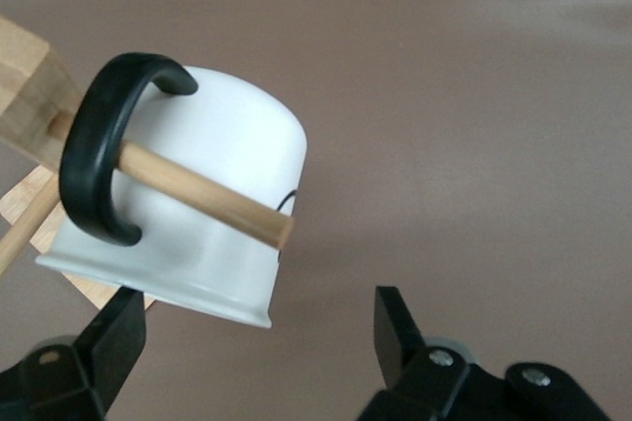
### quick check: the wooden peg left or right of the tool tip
left

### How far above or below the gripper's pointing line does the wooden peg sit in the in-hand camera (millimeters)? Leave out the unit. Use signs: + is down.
-52

